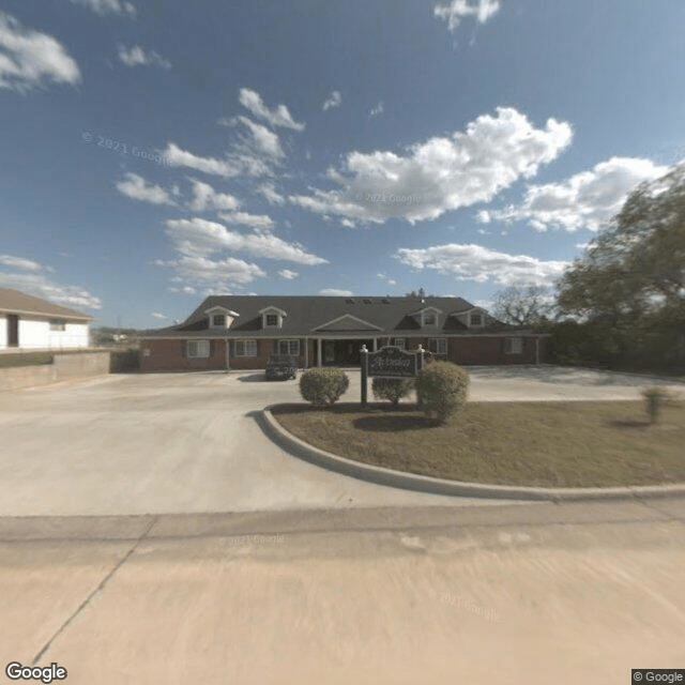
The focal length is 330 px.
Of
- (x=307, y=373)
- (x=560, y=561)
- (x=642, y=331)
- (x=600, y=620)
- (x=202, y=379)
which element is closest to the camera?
(x=600, y=620)

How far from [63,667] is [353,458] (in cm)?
427

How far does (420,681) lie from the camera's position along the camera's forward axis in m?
2.24

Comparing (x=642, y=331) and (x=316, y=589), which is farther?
(x=642, y=331)

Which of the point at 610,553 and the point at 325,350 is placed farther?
the point at 325,350

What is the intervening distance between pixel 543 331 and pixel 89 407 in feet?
103

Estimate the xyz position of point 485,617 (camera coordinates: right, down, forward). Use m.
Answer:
(1.17, 2.26, 2.74)

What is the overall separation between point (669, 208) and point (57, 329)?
162ft

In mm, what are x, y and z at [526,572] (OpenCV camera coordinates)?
(1800, 2251, 3266)

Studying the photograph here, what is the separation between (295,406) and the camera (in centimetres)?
1008

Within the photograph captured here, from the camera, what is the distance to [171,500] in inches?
190

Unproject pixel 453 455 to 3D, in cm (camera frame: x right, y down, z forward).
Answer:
(200, 204, 600)

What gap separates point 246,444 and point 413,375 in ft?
14.3

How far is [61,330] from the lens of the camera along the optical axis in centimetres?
3102

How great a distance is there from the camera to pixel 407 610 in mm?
2814

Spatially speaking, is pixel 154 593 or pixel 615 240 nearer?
pixel 154 593

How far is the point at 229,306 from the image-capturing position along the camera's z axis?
28938 millimetres

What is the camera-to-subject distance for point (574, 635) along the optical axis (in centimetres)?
258

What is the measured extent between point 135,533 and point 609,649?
186 inches

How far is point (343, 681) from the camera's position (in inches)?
87.9

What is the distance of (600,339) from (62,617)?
3236cm

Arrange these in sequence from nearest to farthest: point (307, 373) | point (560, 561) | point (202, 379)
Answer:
point (560, 561) → point (307, 373) → point (202, 379)

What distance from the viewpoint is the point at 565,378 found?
1852 centimetres
